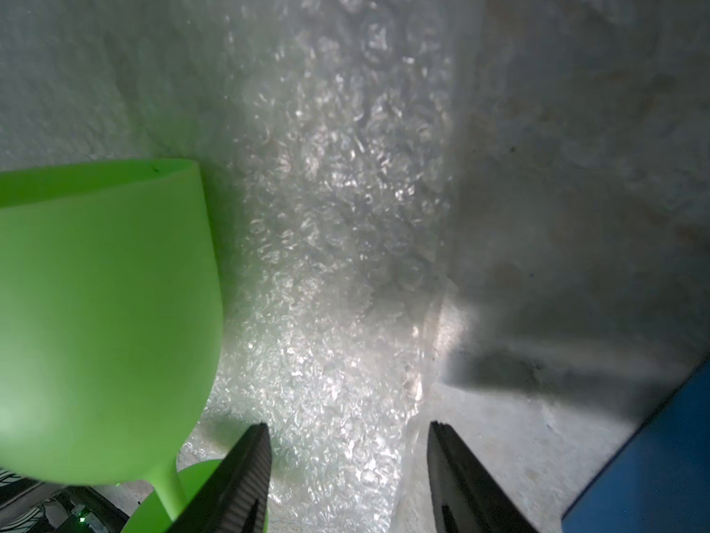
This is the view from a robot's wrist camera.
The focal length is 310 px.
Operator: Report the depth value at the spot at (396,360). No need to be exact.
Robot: The camera sees the spot at (396,360) at a depth of 12 centimeters.
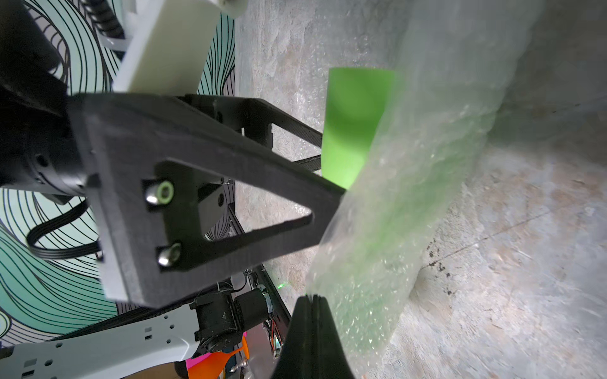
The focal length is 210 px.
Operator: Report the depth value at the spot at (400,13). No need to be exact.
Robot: The camera sees the spot at (400,13) at a depth of 16 centimeters.
